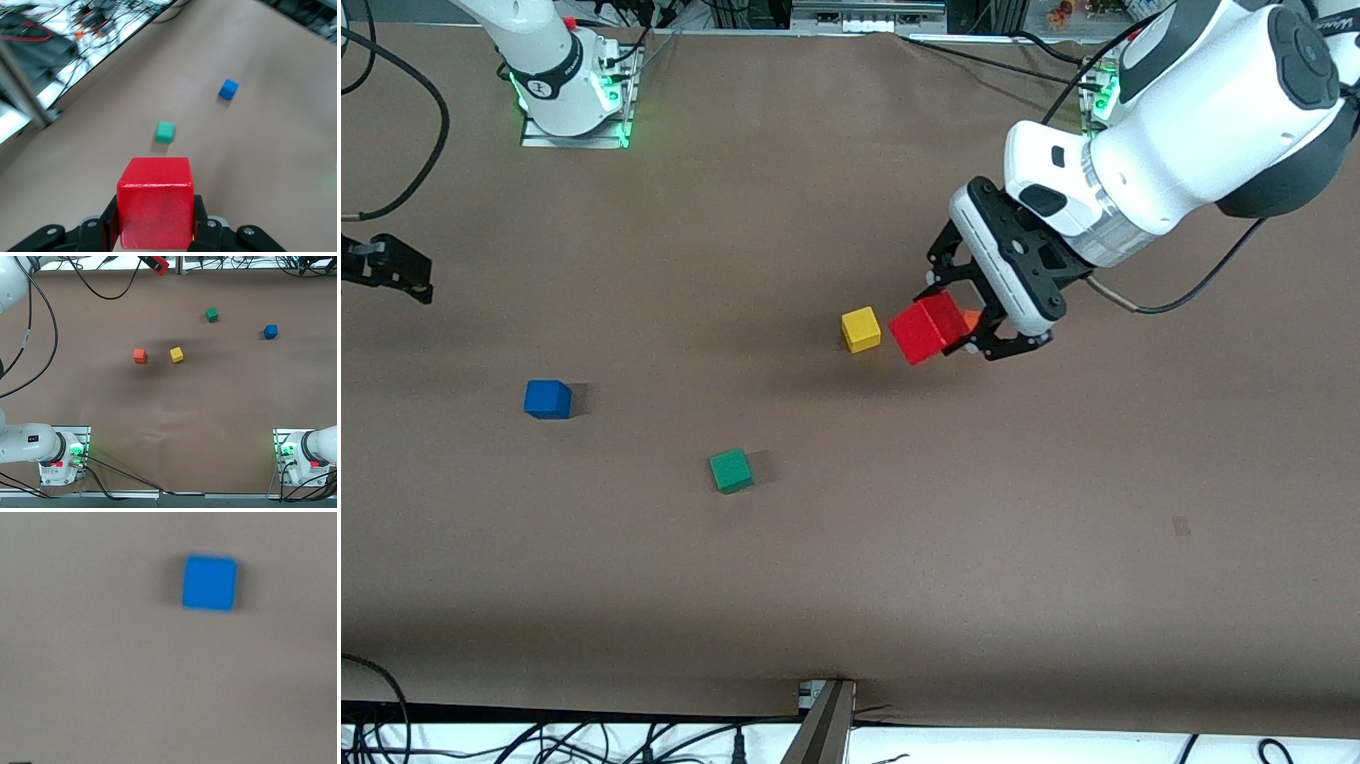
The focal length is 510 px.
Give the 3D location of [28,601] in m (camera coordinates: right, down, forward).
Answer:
(-0.150, -0.041, 0.563)

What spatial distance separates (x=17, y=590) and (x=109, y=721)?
177mm

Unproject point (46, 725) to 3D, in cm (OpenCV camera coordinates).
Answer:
(-13.7, 9.8, 60.3)

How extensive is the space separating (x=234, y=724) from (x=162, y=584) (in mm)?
179

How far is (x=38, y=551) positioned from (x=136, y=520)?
11.0 centimetres

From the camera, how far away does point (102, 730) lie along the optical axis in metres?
0.60

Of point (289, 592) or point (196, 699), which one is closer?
point (289, 592)

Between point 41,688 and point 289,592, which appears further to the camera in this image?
point 41,688

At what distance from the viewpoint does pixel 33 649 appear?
0.58 metres

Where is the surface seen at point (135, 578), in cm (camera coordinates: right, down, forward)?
(-3.5, -6.5, 54.3)

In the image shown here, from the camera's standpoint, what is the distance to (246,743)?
0.59 metres

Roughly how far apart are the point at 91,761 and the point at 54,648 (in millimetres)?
142

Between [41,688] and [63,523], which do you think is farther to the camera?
[41,688]

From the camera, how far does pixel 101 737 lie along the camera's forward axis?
0.60m

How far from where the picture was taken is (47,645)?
575 millimetres

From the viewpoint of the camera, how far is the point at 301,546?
0.52 metres

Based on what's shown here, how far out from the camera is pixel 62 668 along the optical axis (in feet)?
1.91

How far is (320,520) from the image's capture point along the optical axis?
50.6 cm

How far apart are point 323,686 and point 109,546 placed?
11.03 inches

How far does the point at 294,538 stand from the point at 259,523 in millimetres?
41

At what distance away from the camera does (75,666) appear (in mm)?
579
